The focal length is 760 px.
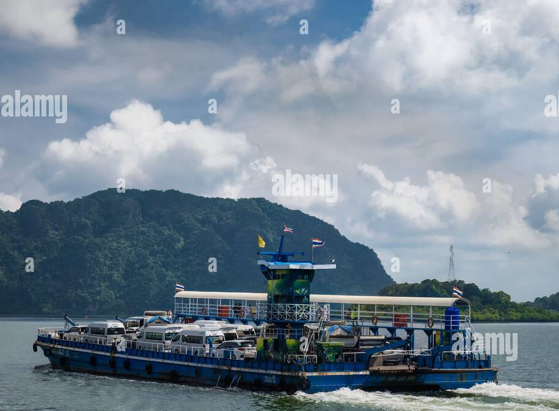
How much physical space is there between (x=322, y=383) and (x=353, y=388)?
113 inches

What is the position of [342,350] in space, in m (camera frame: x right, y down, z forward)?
(5.46, 12.67, 65.39)

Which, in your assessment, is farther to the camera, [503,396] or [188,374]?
[188,374]

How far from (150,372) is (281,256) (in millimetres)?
18372

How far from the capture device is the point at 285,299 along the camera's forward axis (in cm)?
6804

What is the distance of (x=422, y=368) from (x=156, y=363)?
87.5 feet

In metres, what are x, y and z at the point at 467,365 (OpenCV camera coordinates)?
(16.57, 14.15, 66.00)

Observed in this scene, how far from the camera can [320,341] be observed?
66.6m

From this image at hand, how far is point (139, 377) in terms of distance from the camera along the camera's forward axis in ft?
250

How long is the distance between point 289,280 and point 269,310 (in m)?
3.24

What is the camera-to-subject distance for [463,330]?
2622 inches

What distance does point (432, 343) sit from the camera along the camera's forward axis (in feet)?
228

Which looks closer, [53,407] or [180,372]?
[53,407]

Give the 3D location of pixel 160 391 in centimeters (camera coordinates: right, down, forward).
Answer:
(-1052, 1653, 6713)

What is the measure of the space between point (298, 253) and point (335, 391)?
12.5 m

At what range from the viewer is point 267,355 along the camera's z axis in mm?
66787

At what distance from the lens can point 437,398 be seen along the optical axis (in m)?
59.7

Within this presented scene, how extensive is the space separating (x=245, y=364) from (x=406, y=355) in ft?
46.5

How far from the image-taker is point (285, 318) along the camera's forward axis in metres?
67.0

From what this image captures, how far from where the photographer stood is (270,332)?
222 ft
